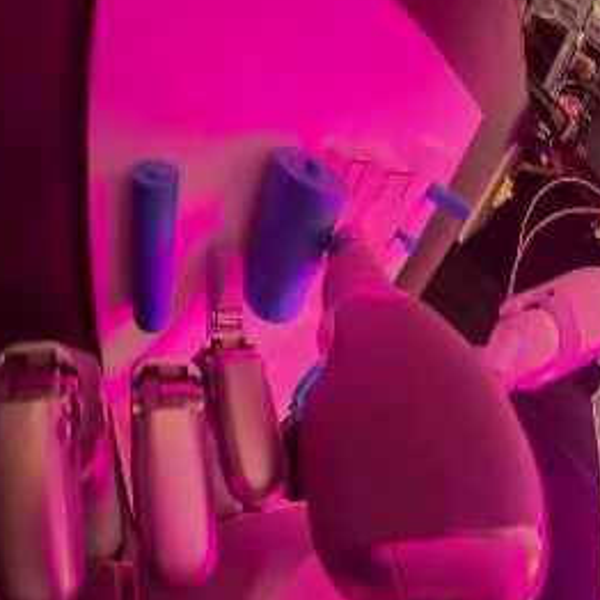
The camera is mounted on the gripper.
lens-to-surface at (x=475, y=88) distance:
24.8 centimetres.
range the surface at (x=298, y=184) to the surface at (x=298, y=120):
3.1 centimetres.
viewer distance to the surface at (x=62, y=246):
7.7 centimetres.
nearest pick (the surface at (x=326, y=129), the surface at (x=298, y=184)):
The surface at (x=298, y=184).
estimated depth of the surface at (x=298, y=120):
12.2 centimetres.
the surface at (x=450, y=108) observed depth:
22.9 centimetres.
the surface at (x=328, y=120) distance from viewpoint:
13.5 centimetres.
